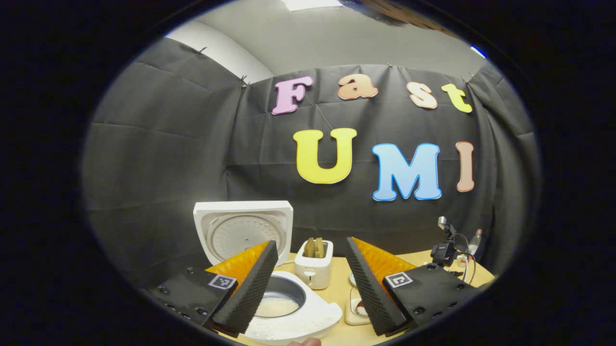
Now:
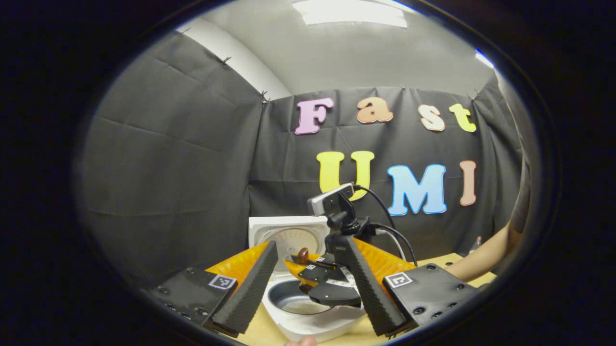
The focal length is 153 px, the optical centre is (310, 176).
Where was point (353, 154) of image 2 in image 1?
[333, 132]
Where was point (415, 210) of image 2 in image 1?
[405, 195]
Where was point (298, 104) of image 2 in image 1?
[276, 84]
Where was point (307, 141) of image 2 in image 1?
[284, 120]
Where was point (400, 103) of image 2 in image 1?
[386, 79]
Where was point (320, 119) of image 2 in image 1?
[298, 97]
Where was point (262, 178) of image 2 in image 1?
[238, 162]
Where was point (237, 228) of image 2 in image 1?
hidden
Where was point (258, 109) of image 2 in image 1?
[237, 94]
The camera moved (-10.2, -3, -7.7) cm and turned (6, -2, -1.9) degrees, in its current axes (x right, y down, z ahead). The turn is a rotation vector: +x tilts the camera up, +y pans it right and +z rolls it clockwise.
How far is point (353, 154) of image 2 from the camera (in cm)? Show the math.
In image 1: (333, 132)
Lens distortion: too large to triangulate
Depth by eye: about 90.0 cm
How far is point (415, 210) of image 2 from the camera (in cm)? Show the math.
In image 1: (405, 195)
Lens distortion: too large to triangulate
Depth by eye: about 70.3 cm
